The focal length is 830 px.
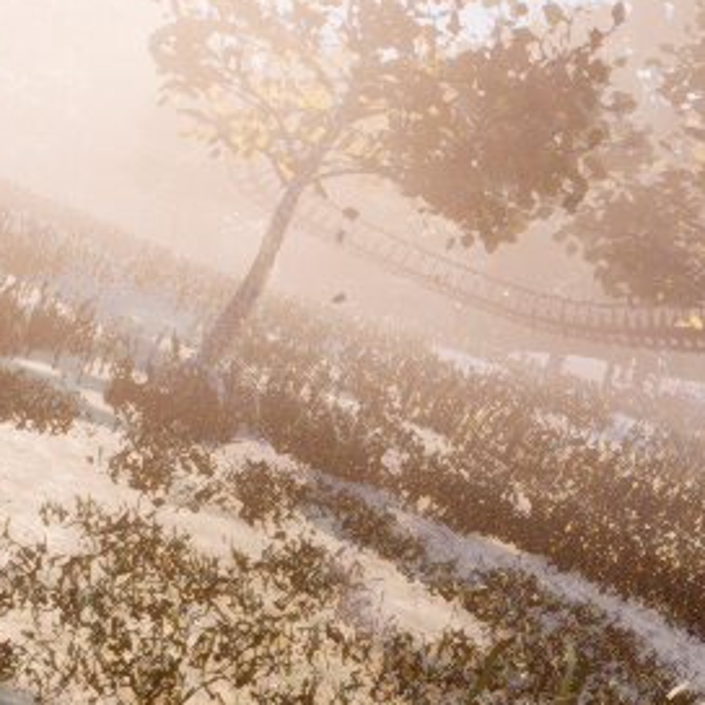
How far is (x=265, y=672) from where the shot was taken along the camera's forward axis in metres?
7.40

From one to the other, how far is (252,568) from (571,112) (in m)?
11.1

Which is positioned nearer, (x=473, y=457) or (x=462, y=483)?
(x=462, y=483)

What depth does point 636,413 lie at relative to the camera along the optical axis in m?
60.5

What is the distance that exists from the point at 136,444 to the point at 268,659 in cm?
564

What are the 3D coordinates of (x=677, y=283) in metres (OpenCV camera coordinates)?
(11.96, -2.40, 31.81)

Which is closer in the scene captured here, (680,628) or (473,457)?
(680,628)

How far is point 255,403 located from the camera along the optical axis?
1738 cm

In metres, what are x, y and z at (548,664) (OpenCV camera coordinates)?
(2.29, 3.72, 9.75)

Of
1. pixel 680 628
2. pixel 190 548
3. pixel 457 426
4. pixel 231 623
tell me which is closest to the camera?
pixel 231 623

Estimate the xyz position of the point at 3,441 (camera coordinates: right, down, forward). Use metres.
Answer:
(-4.80, 1.26, 11.03)

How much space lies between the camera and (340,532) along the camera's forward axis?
487 inches

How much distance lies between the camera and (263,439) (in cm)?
1600

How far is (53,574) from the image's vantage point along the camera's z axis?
7.87 meters

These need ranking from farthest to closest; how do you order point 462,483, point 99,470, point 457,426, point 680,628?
1. point 457,426
2. point 462,483
3. point 680,628
4. point 99,470

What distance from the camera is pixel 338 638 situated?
28.1ft

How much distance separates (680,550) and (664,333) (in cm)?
2149

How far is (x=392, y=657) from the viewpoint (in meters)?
8.04

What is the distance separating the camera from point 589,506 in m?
21.2

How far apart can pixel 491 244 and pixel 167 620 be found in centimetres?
1736

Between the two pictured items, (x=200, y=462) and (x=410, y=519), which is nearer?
(x=200, y=462)

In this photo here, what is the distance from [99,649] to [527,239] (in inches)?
3075

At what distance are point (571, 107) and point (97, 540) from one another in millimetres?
13089
